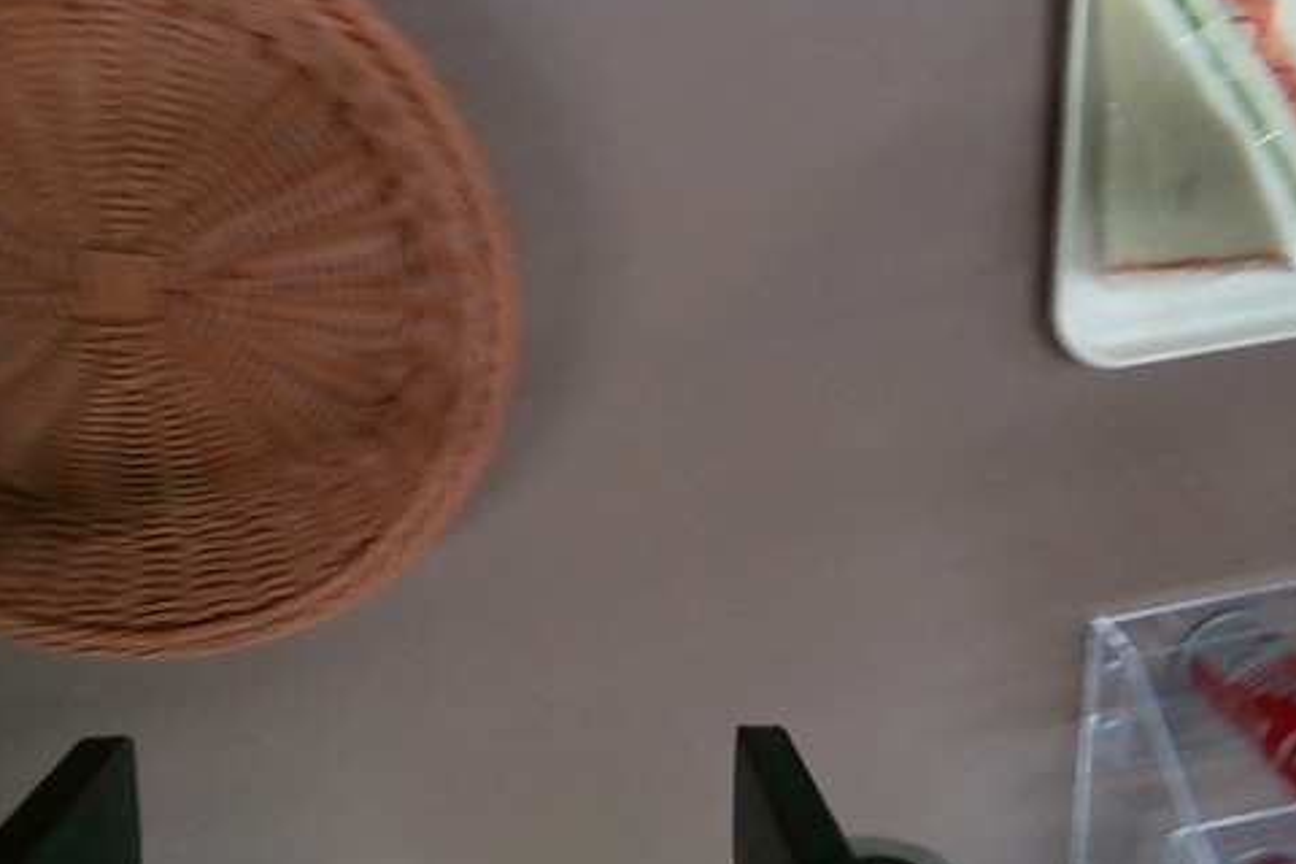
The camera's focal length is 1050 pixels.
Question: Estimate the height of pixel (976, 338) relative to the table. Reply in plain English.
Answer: It's 0 mm up.

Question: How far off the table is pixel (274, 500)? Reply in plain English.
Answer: It's 21 mm up.

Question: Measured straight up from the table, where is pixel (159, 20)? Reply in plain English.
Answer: It's 18 mm up.

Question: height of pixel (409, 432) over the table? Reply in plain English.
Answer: It's 35 mm up.

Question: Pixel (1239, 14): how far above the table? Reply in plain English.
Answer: Its height is 46 mm.

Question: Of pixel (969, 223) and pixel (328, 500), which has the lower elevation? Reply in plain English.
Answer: Pixel (969, 223) is lower.

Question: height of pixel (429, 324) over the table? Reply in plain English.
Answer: It's 29 mm up.

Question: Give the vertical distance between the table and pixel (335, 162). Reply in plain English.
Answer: Its height is 17 mm.

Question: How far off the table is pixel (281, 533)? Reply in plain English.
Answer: Its height is 32 mm.

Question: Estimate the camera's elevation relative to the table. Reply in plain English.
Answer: The camera is at 414 mm.

